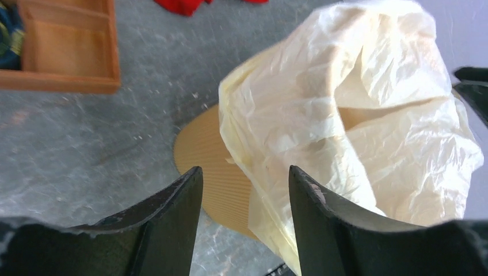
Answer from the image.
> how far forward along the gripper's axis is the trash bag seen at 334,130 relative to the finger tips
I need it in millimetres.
16 mm
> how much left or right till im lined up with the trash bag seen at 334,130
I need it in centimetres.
right by 5 cm
